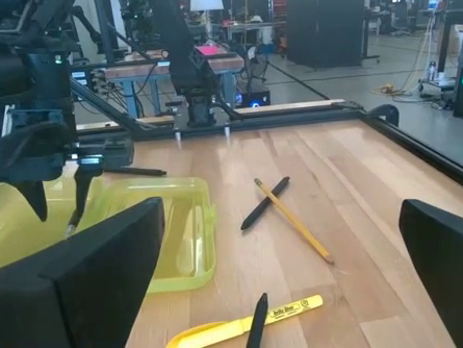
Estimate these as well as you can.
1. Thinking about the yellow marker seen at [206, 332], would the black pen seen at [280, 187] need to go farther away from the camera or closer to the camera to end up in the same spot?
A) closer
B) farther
A)
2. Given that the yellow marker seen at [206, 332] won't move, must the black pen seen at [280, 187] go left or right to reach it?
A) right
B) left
B)
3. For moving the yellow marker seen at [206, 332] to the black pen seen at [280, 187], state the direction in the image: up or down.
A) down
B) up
B)
